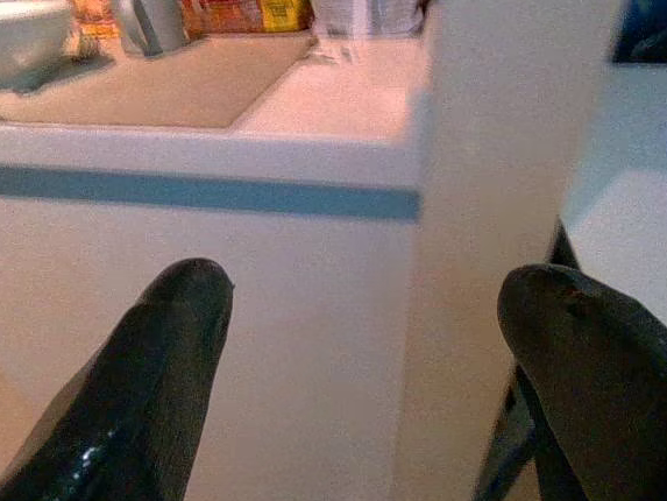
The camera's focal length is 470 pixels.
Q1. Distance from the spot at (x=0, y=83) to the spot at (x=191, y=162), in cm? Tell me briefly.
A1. Roughly 28.0 centimeters.

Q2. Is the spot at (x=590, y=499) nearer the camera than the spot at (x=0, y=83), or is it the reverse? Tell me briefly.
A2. The closer one is the spot at (x=590, y=499).

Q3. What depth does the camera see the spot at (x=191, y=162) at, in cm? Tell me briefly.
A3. About 33.0 centimeters.

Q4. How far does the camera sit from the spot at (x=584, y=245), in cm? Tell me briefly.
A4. That's 34.8 centimeters.

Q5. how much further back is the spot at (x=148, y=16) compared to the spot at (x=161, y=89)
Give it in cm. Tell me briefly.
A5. By about 8.7 centimeters.

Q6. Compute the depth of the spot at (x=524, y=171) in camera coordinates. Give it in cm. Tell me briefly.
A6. Close to 26.3 centimeters.

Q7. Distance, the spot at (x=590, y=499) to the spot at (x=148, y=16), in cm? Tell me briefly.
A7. Somewhere around 59.9 centimeters.

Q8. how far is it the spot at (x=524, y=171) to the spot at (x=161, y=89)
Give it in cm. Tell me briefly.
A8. It's about 34.0 centimeters.

